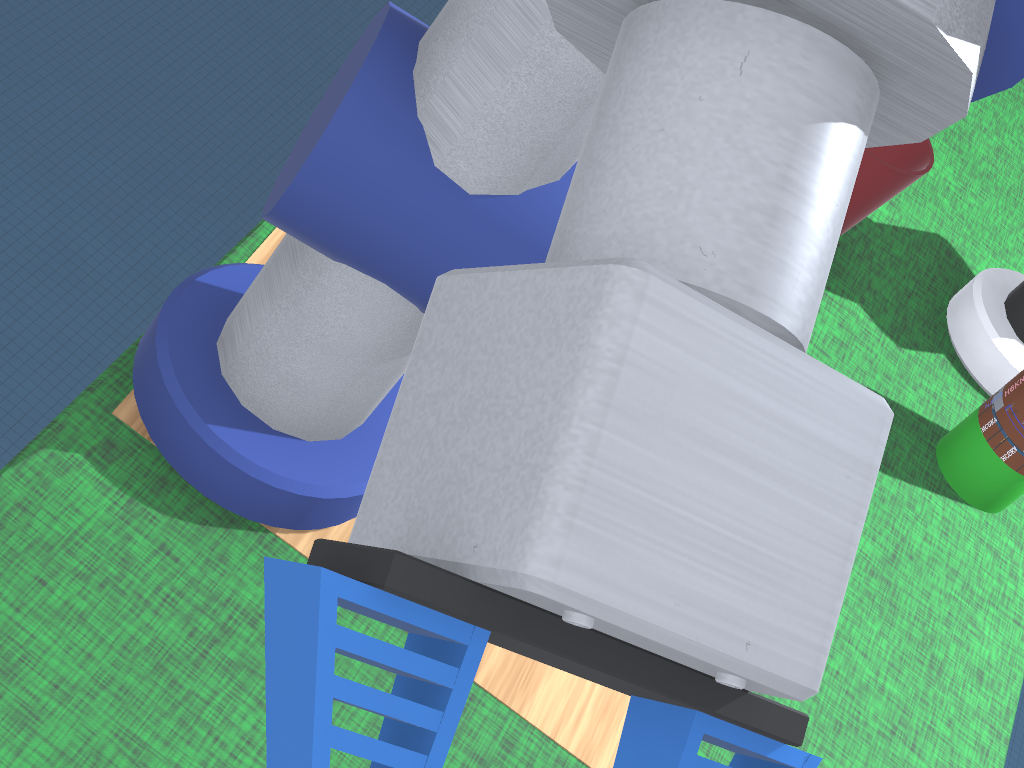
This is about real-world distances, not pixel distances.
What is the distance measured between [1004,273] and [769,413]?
3.418 ft

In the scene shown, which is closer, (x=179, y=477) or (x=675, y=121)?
(x=675, y=121)

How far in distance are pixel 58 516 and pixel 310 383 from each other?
0.397 ft

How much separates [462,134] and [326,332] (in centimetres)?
12.4

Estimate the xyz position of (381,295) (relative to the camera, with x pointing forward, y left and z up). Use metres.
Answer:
(0.751, 0.054, 0.037)

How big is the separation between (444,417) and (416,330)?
1.581 ft

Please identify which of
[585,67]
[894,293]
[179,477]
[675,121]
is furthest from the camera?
[894,293]

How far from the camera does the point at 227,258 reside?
3.008 feet

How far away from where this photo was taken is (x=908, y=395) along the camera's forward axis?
1183 mm

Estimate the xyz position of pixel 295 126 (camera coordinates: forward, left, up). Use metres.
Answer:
(2.499, 0.300, 0.357)

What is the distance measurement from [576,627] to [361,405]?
1.747 ft

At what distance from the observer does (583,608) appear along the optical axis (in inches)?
10.56

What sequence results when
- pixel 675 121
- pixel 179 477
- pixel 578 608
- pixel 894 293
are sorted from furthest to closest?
pixel 894 293, pixel 179 477, pixel 675 121, pixel 578 608

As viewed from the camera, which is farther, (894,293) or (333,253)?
(894,293)

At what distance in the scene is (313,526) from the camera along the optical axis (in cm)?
82.9

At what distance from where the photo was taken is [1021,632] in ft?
3.58

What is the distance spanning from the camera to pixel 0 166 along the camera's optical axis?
7.071ft

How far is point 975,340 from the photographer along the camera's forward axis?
4.040 feet

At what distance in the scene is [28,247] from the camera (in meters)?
2.10

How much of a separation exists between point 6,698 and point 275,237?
32.1 centimetres

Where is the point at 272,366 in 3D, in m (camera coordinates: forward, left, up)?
(0.792, 0.105, 0.008)

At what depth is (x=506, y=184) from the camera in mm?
706

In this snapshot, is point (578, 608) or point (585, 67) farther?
point (585, 67)
